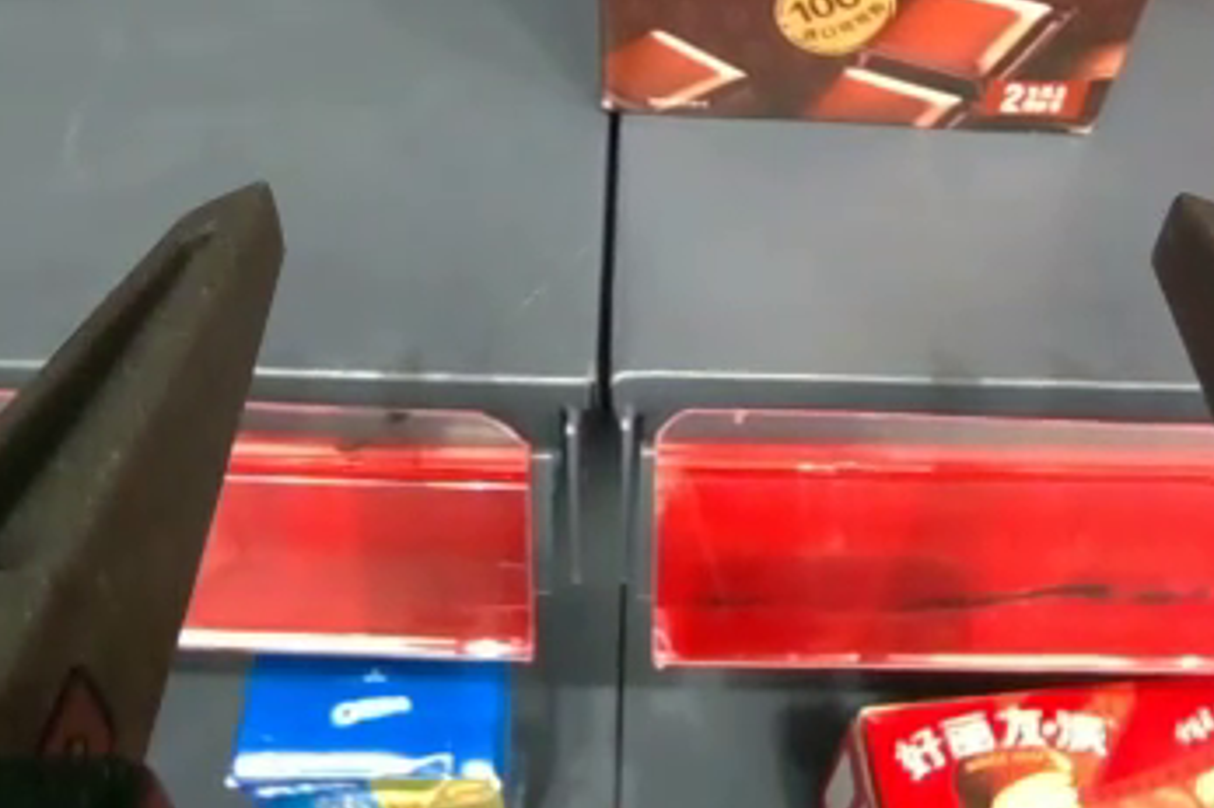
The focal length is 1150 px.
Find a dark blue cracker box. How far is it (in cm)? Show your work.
Location: (376, 774)
Opposite edges: (236, 759), (512, 759)
Apparent span = 512 − 236 = 276 px
Real span ≈ 10.2 cm
Distance from the camera = focal length × real span / apparent span = 1150 × 10.2 / 276 = 42.5 cm
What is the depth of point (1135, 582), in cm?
18.5
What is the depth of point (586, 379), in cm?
18.4
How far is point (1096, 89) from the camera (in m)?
0.208
